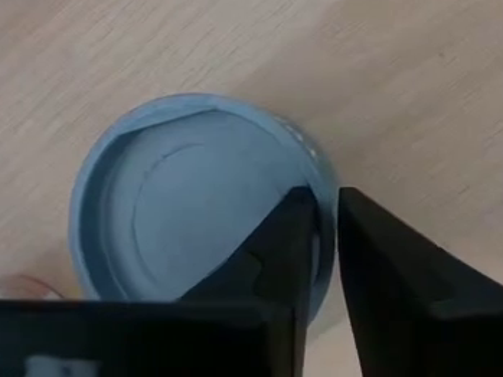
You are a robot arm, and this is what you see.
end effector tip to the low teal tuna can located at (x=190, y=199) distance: 1.3 in.
